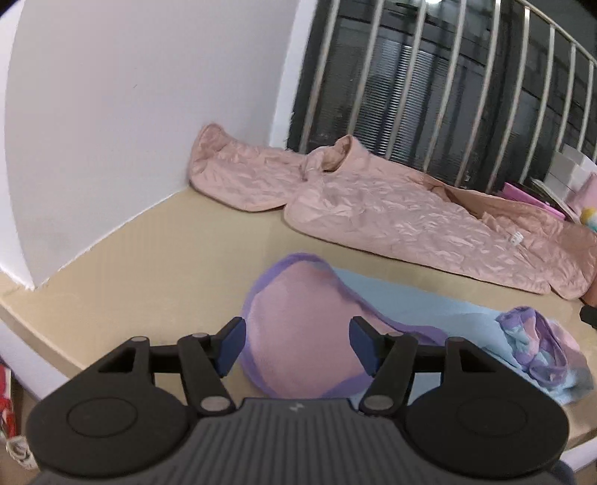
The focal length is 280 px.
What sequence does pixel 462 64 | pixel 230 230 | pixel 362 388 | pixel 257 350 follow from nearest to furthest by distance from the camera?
pixel 362 388 → pixel 257 350 → pixel 230 230 → pixel 462 64

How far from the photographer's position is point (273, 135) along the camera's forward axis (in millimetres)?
924

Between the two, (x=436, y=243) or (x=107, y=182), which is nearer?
(x=107, y=182)

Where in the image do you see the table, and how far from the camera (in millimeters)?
(168, 261), 258 millimeters

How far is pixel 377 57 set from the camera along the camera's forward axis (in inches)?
27.00

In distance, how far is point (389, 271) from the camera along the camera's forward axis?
0.323 meters

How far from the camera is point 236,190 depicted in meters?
0.431

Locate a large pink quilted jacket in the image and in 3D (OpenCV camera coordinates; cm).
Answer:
[392,208], at (18.5, -9.0, 52.4)

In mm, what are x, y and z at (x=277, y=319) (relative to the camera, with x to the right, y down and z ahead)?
(-17, 52, 220)

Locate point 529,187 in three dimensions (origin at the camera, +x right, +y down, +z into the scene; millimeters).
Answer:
(843, -245, 737)

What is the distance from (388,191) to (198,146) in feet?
1.428

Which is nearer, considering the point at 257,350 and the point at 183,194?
the point at 257,350

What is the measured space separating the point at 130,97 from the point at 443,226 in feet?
1.838

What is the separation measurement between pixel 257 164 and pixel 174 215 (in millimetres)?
292

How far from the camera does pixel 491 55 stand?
570mm

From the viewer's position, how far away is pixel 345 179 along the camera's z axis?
0.653 metres

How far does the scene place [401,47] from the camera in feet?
2.150

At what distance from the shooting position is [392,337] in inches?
3.83

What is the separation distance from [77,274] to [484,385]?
303 millimetres
